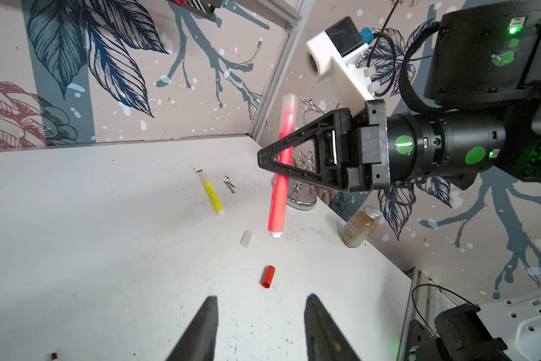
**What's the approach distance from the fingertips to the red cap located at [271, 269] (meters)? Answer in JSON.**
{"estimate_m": 0.233}

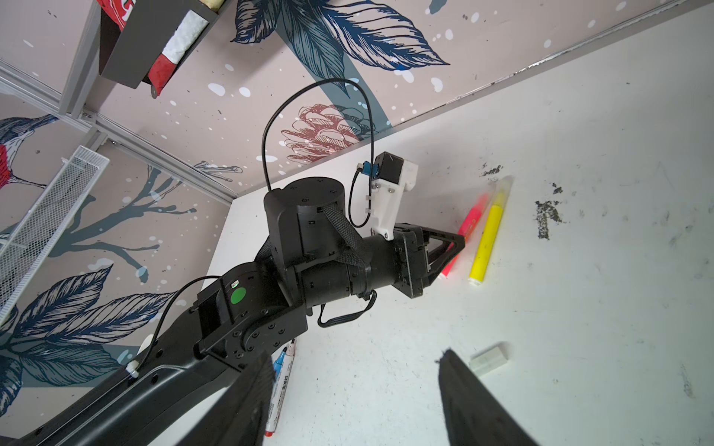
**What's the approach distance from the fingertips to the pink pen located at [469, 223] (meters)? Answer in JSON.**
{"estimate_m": 0.235}

